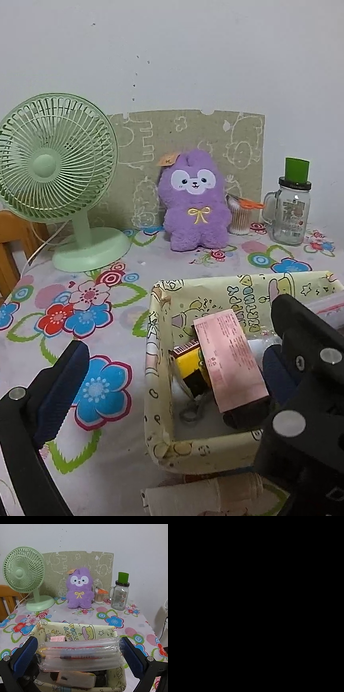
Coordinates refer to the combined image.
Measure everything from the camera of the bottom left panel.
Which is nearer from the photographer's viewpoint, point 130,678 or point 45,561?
point 130,678

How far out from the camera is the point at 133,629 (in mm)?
354

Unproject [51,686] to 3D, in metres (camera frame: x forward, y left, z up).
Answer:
(0.101, 0.044, -0.112)

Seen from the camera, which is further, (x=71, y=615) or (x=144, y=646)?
(x=71, y=615)

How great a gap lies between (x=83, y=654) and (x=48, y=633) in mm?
174

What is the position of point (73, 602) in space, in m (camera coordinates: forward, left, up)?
(0.471, 0.050, 0.028)

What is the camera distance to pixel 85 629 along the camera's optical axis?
0.229 metres

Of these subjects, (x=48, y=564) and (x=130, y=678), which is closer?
(x=130, y=678)

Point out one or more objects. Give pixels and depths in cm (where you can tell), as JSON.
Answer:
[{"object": "yellow cartoon-print box", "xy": [79, 690], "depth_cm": 10.1}, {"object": "purple plush", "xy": [80, 590], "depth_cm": 46.5}, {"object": "clear plastic packet", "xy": [80, 655]}, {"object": "green lid", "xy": [123, 578], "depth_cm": 41.3}, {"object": "tissue pack", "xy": [77, 677], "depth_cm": 11.2}, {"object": "pink packet", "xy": [57, 638], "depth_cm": 22.1}]

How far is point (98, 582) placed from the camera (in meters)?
0.565

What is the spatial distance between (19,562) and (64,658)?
0.395m

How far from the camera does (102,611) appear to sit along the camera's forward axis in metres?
0.470

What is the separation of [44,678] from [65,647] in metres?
0.165

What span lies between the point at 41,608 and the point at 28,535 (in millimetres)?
481

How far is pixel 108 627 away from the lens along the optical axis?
0.226m

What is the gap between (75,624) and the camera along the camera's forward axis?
229 millimetres

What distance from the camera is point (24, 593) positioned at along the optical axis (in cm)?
57.1

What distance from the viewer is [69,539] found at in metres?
0.446
